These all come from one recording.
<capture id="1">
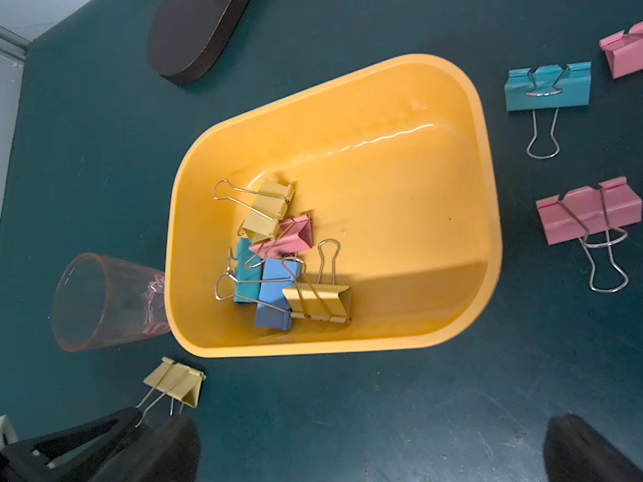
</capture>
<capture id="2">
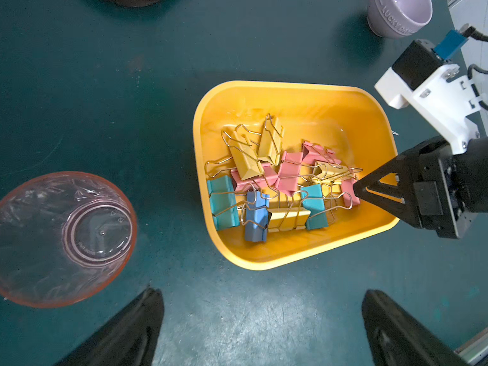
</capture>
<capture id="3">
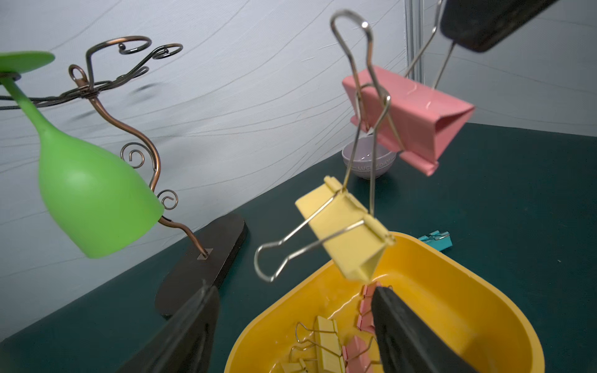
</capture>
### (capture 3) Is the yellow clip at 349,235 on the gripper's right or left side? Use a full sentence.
Relative to my fingers, the yellow clip at 349,235 is on my right.

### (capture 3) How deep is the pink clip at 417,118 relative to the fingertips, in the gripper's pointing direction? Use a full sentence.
Along where the gripper points, the separation between its tips and the pink clip at 417,118 is 0.6 cm.

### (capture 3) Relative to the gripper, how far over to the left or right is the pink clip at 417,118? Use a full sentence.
The arm's lateral step to align the jaws with the pink clip at 417,118 is 3.9 cm right.

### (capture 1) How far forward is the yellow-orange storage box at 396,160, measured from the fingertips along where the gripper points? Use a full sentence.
Along the tool axis, the yellow-orange storage box at 396,160 sits beyond the tool tip by 22.4 cm.

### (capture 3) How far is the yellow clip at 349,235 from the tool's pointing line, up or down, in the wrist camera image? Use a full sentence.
Seen from the wrist camera, the yellow clip at 349,235 sits off the gripper axis vertically, at 2.4 cm up.

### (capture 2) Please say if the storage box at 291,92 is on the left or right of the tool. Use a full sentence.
To center on the storage box at 291,92, the arm must translate right.

